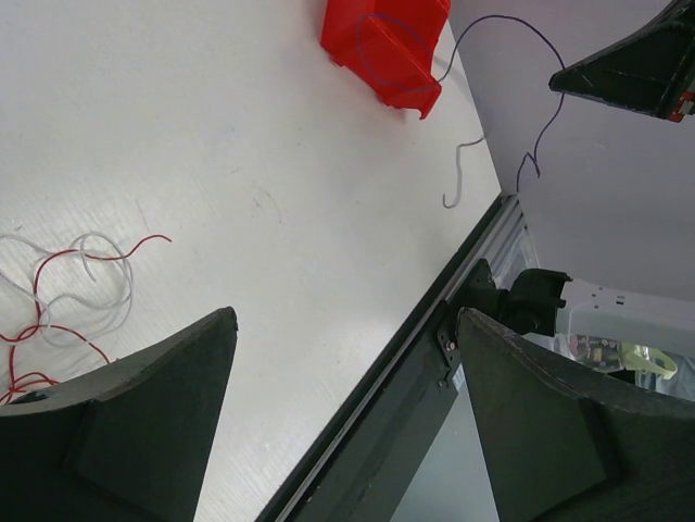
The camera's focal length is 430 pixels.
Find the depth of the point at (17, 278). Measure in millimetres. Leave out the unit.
264
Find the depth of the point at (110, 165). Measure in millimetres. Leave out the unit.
306
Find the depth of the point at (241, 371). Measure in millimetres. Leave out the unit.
378
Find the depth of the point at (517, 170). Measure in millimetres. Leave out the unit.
818
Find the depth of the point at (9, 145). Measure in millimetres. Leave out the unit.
264
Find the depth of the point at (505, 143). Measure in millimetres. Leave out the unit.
800
